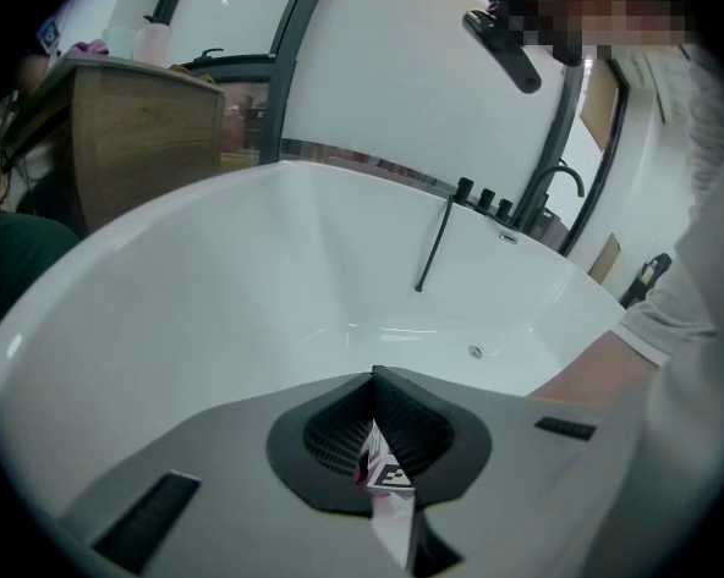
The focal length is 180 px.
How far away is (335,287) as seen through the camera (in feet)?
1.547

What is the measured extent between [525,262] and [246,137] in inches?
47.88

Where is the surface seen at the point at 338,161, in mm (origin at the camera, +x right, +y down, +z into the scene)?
(-104, -535, 679)

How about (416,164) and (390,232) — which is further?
(416,164)

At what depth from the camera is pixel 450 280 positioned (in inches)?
20.52

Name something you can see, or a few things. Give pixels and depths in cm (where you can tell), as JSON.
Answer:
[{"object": "black spout", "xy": [435, 241], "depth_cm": 43.8}, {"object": "tub", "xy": [223, 325]}, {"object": "wooden cabinet", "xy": [136, 128]}]

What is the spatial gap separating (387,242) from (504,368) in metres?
0.673

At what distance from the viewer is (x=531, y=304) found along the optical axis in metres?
0.654

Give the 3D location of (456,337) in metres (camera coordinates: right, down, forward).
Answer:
(0.351, 0.184, 0.627)

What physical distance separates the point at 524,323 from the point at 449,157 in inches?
34.42

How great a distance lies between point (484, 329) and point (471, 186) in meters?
0.568

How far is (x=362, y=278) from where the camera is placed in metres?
0.483

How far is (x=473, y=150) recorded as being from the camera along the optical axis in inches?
25.75

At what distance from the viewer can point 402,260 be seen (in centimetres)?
46.8

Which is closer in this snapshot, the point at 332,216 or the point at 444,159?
the point at 332,216

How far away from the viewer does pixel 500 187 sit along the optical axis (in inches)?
29.89

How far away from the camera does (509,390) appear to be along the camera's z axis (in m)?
0.524

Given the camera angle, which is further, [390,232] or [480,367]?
[480,367]
